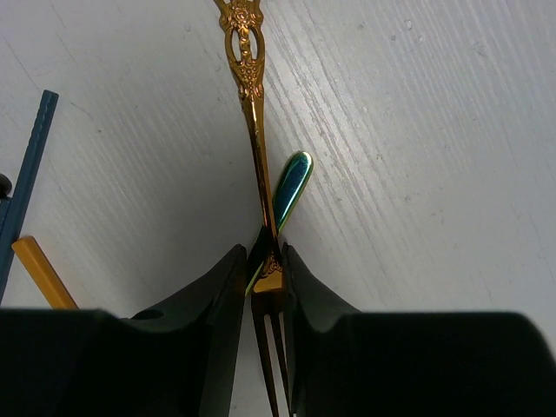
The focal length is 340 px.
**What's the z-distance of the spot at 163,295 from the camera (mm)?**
154mm.

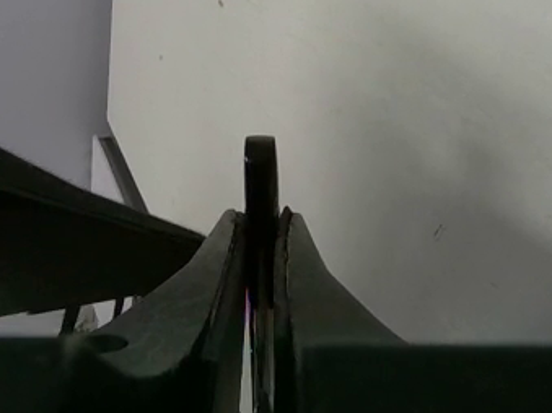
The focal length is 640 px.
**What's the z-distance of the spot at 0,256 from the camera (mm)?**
164mm.

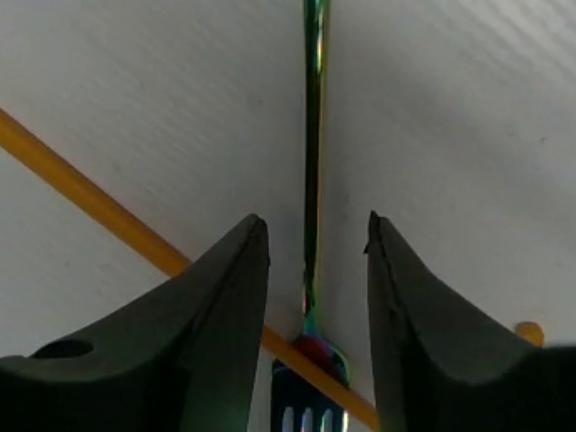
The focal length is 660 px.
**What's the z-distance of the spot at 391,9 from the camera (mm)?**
164mm.

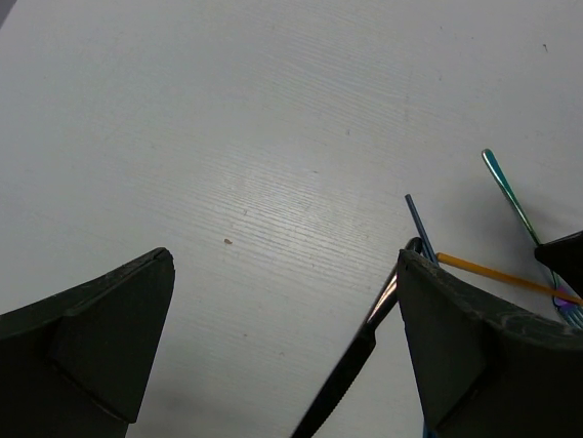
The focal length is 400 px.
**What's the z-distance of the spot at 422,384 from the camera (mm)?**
118mm.

